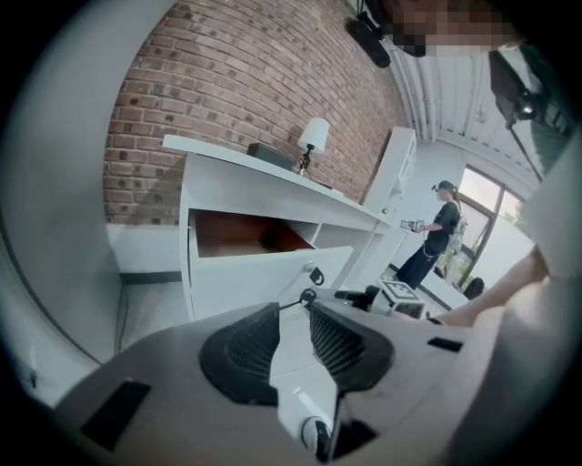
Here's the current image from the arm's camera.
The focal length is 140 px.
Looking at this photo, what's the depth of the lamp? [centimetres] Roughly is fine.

Roughly 63 cm.

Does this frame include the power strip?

No

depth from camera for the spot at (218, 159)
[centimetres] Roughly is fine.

Somewhere near 16 cm.

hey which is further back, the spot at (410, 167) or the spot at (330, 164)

That would be the spot at (410, 167).

